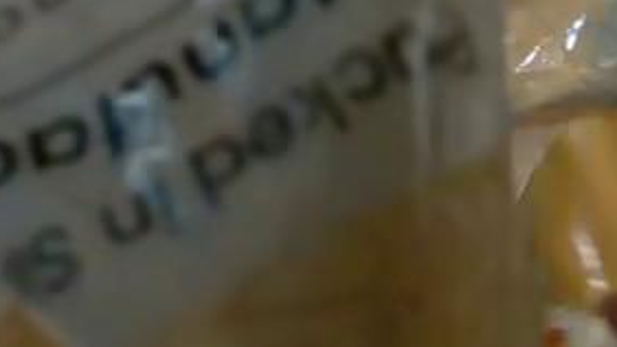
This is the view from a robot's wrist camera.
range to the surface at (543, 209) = 9.4 inches
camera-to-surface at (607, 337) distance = 8.8 inches
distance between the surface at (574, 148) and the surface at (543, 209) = 0.9 inches
